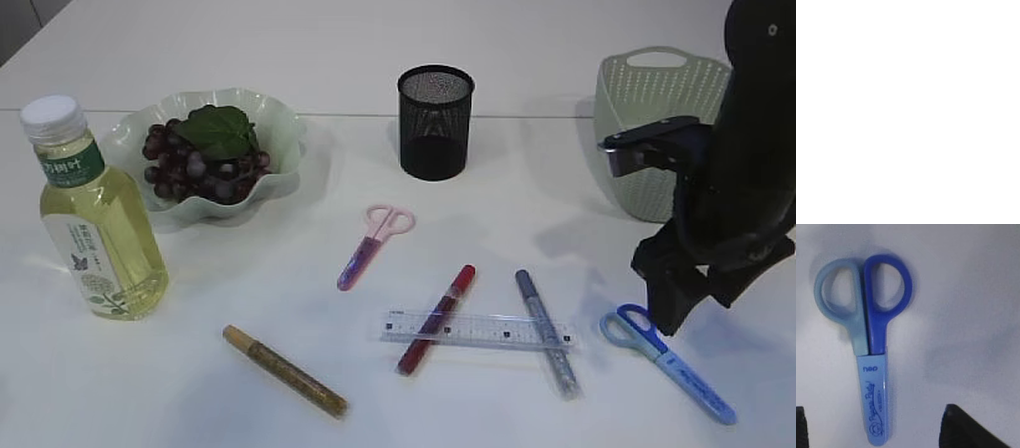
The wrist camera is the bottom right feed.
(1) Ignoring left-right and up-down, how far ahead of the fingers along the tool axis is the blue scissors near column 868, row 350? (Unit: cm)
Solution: Approximately 5.7 cm.
